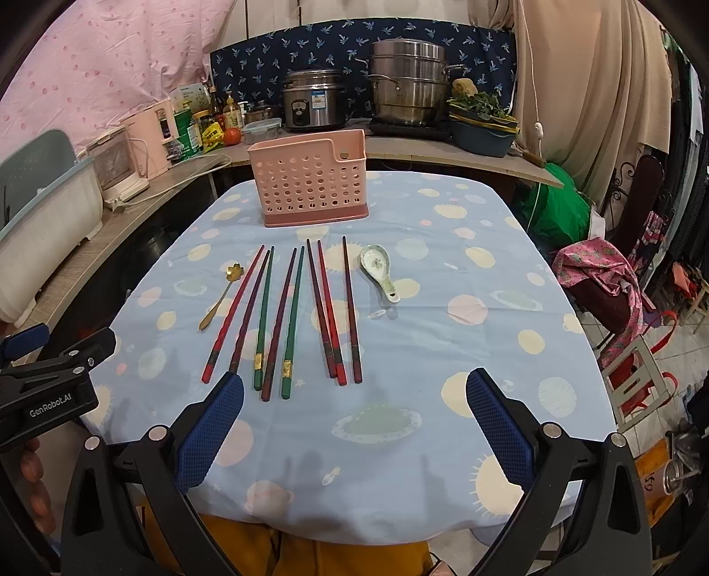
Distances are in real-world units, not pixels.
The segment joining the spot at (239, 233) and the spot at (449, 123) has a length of 744mm.
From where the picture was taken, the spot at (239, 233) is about 451mm away.
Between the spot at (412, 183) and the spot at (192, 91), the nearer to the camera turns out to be the spot at (412, 183).
